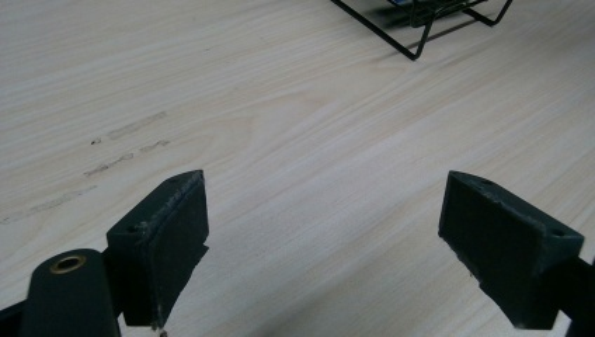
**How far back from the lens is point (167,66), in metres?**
About 0.248 m.

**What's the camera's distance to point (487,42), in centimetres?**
About 27.3 cm.

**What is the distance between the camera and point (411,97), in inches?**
About 9.1 in.

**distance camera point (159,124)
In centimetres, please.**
About 21.3 cm.

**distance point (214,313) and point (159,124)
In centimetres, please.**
About 13.4 cm.

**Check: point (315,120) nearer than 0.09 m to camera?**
No.

